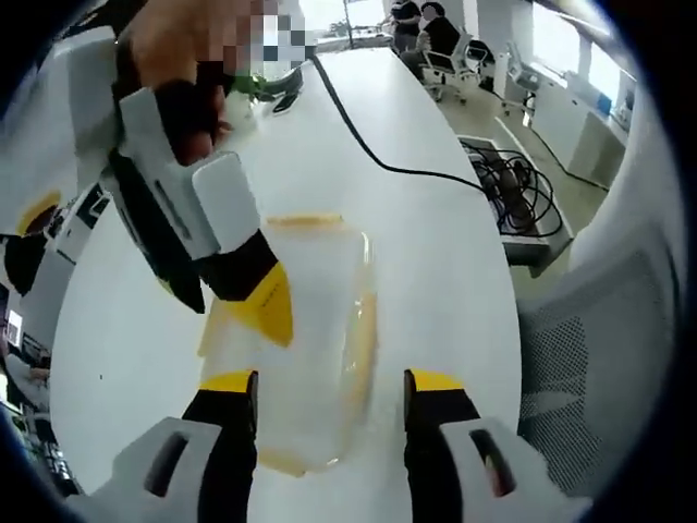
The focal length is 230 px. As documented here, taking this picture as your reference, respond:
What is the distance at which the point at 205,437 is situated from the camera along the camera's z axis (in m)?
0.05

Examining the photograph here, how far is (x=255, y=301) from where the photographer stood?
82 mm

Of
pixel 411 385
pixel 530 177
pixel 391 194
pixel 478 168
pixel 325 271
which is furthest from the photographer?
pixel 478 168

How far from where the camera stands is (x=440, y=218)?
24.7 centimetres

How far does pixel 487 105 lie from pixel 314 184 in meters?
3.11

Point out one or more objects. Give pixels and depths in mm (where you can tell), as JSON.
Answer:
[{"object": "potted plant", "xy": [256, 85], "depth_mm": 396}, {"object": "clear plastic container", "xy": [316, 326]}, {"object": "white table", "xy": [435, 240], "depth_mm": 235}, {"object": "black cable", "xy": [380, 163]}, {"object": "mesh chair", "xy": [589, 372]}]

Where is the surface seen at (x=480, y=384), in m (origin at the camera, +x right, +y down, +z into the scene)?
(0.122, 0.106, 0.157)

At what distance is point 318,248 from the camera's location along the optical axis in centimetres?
25.2

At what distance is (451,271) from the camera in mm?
214

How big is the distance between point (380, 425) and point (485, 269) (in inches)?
7.14

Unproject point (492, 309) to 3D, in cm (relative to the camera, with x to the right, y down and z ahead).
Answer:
(14.6, 4.4, 18.7)

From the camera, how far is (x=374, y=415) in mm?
162

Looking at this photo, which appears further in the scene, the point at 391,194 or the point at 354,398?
the point at 391,194

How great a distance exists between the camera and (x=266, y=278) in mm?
83

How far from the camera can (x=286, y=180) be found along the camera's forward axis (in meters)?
0.32

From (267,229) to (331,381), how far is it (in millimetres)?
196

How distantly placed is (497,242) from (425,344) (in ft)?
0.48
